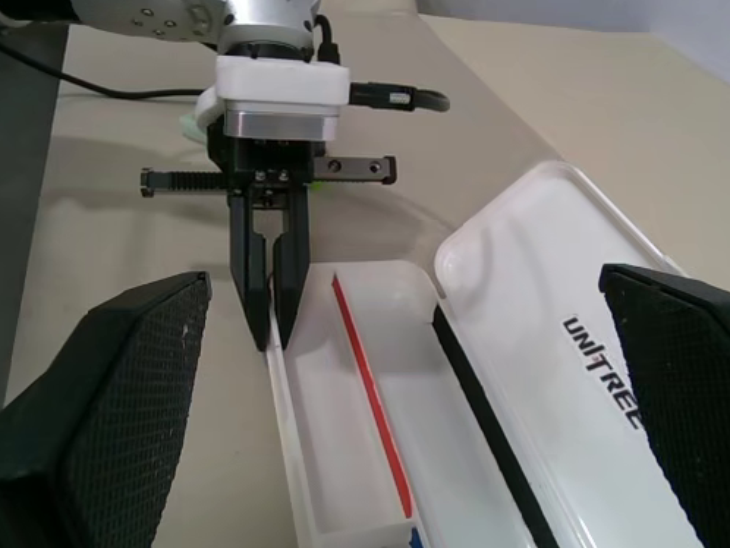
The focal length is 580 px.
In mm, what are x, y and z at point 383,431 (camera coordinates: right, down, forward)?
(8, 68, 254)

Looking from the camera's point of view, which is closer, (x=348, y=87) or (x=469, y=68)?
(x=348, y=87)

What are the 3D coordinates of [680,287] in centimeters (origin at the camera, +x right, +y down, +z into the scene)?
(4.5, 0.2, 8.3)

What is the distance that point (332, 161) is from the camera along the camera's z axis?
28.8 centimetres

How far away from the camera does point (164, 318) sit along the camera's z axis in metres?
0.081

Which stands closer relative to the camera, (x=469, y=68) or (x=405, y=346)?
(x=405, y=346)

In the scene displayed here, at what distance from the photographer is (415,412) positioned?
0.876 ft

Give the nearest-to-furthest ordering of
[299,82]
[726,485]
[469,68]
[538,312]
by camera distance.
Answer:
[726,485]
[299,82]
[538,312]
[469,68]

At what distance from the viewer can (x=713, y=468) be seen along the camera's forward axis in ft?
0.239

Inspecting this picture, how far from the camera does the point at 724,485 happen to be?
0.071 meters

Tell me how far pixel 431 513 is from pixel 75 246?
8.92 inches

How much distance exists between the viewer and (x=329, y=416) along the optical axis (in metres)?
0.261

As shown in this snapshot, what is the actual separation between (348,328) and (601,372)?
0.121 meters

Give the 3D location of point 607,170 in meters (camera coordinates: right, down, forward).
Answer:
(0.206, -0.088, 0.485)

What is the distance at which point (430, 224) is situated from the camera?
0.378 m

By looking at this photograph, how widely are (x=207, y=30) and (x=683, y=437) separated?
26.6cm

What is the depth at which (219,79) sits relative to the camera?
0.689 ft

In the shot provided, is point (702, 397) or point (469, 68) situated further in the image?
point (469, 68)

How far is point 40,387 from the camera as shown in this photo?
63 millimetres

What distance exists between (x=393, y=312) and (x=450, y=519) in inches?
4.46

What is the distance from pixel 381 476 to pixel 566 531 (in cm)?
7.5

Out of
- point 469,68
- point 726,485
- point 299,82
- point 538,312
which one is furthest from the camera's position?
point 469,68

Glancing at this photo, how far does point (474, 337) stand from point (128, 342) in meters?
0.242
